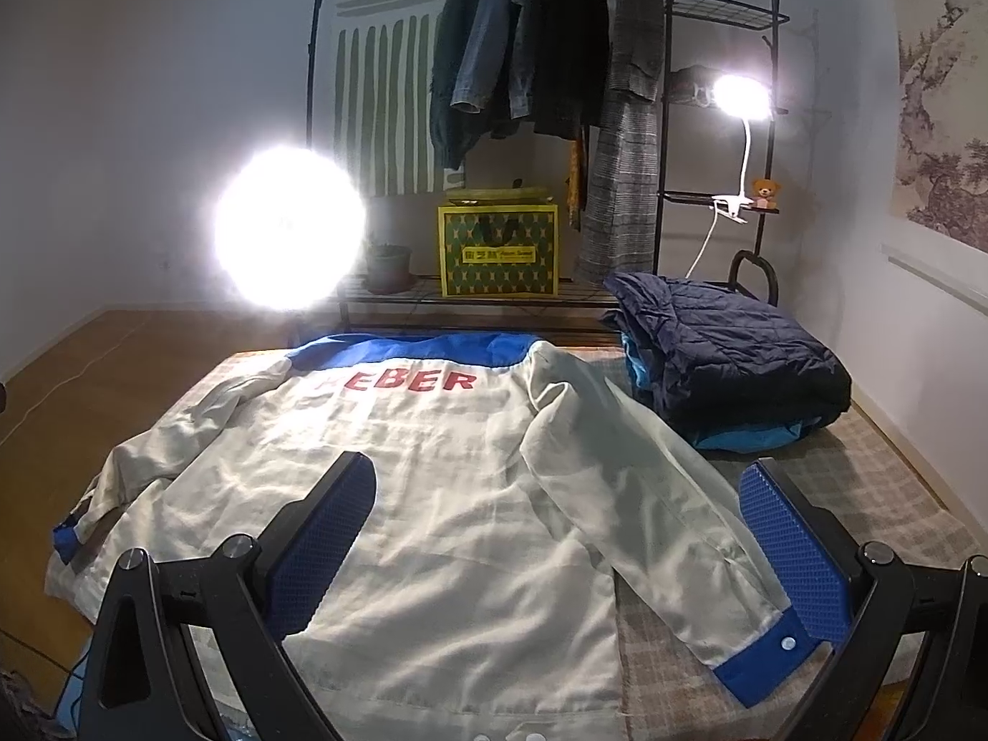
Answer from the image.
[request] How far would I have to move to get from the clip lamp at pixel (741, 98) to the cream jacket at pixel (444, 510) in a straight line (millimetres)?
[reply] Approximately 1053 mm.
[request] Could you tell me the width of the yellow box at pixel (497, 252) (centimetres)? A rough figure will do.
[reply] Approximately 34 cm.
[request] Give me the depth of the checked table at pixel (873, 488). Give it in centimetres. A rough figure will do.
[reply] Approximately 45 cm.
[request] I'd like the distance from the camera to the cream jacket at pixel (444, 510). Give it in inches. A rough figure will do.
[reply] Approximately 17 in.
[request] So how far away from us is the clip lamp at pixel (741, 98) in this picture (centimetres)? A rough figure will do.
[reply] Approximately 90 cm.
